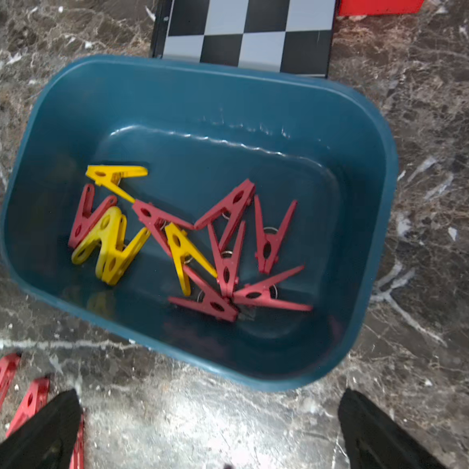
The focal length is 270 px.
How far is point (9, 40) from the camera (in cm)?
30.8
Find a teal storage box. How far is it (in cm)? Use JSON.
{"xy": [201, 105], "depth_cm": 20.1}
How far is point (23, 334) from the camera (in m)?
0.261
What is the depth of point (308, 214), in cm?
20.9
